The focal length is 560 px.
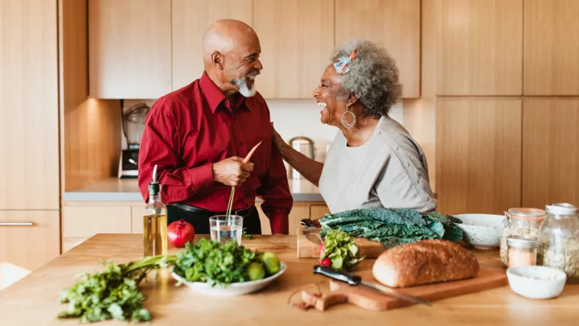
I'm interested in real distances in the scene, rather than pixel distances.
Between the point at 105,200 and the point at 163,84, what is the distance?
81cm

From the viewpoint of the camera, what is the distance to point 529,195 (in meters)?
3.43

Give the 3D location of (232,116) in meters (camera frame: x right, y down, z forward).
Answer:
(-0.24, -0.20, 2.35)

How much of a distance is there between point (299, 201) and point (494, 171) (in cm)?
121

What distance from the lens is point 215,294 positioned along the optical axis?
4.26ft

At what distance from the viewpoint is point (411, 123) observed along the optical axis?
12.6 feet

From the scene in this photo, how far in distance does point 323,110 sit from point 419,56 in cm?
137

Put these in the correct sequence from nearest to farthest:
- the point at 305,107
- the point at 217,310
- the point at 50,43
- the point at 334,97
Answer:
1. the point at 217,310
2. the point at 334,97
3. the point at 50,43
4. the point at 305,107

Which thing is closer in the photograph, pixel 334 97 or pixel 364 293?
pixel 364 293

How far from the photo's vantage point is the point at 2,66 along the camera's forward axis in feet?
10.7

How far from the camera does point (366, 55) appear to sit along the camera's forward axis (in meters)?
2.33

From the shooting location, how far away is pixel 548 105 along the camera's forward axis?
3387 mm

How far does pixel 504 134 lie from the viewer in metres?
3.38

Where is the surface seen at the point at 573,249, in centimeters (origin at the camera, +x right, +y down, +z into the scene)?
(69, 21, 134)

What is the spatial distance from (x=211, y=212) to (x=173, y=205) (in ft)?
0.51

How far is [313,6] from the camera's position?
3.53 meters

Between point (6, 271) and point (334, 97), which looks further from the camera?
point (6, 271)

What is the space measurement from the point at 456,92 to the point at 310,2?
1.07 metres

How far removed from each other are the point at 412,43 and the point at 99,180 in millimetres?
2264

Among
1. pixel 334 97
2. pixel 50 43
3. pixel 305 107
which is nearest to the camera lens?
pixel 334 97

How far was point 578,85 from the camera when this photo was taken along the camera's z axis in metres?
3.38

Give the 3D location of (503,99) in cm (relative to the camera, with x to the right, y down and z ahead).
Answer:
(129, -38, 337)
